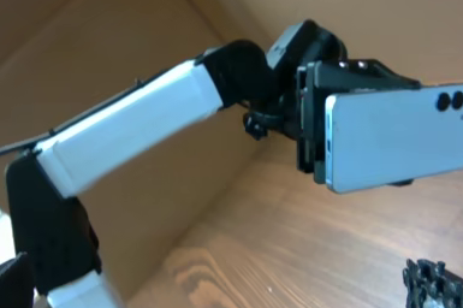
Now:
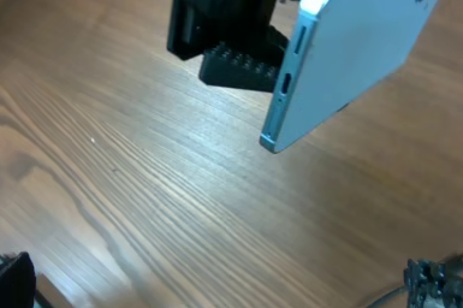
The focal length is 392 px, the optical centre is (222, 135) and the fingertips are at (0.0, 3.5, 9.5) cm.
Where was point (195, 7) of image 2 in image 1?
[308, 139]
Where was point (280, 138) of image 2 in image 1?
[336, 181]
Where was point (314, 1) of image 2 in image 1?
[330, 103]
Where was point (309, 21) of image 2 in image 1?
[330, 112]
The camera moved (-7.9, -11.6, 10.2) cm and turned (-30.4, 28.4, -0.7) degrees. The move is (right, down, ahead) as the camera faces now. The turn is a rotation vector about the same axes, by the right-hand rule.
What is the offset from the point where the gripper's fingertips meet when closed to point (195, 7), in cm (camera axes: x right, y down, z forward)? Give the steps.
Same point in image 1: (308, 139)
Lens distortion: small
With the camera's turn undone = (308, 139) rotated by (30.4, -28.4, 0.7) degrees = (103, -97)
Parallax in y = -97 - 7 = -104 px
Pixels from centre = -97 - 135 = -232 px
Depth = (focal length × move down - pixels from centre × move ahead) / parallax = (392 × (-11.6) - (-232) × 10.2) / (-104) = (-4547.2 - (-2366.4)) / (-104) = -2180.8 / (-104) = 21.0 cm
Right of the camera = (x - centre x) × depth / focal length = (195 - 222) × 21.0 / 392 = -1.4 cm
Down from the camera = (y - centre y) × depth / focal length = (7 - 135) × 21.0 / 392 = -6.9 cm
From the fingertips = (right, down, depth) - fingertips = (-1.4, -6.9, 21.0) - (0.0, 3.5, 9.5) = (-1.4, -10.4, 11.5) cm
Is that point where the fingertips would close? no
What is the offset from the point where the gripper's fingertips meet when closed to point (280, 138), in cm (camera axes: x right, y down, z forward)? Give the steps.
Same point in image 1: (336, 181)
Lens distortion: small
With the camera's turn undone = (336, 181) rotated by (30.4, -28.4, 0.7) degrees = (134, -41)
Parallax in y = -41 - 138 = -179 px
Pixels from centre = -41 - 135 = -176 px
Depth = (focal length × move down - pixels from centre × move ahead) / parallax = (392 × (-11.6) - (-176) × 10.2) / (-179) = (-4547.2 - (-1795.2)) / (-179) = -2752 / (-179) = 15.4 cm
Right of the camera = (x - centre x) × depth / focal length = (280 - 222) × 15.4 / 392 = 2.3 cm
Down from the camera = (y - centre y) × depth / focal length = (138 - 135) × 15.4 / 392 = 0.1 cm
From the fingertips = (right, down, depth) - fingertips = (2.3, 0.1, 15.4) - (0.0, 3.5, 9.5) = (2.3, -3.4, 5.9) cm
Is that point where the fingertips would close? no
